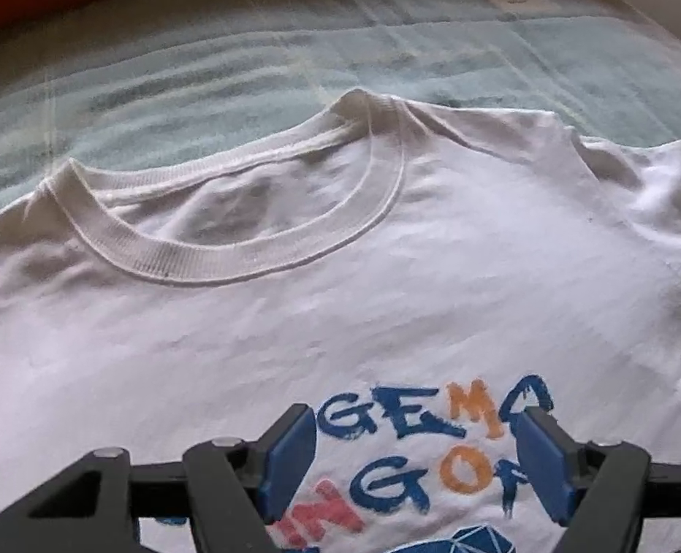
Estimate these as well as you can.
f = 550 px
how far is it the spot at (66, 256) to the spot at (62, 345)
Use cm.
Roughly 4.3 cm.
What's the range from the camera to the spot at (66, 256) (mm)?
Looks like 214 mm.
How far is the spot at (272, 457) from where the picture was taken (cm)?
Approximately 9.9 cm.
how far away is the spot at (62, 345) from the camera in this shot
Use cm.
It's 19.0 cm away.
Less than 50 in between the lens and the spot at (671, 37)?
yes
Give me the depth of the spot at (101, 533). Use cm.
It's 6.7 cm away.
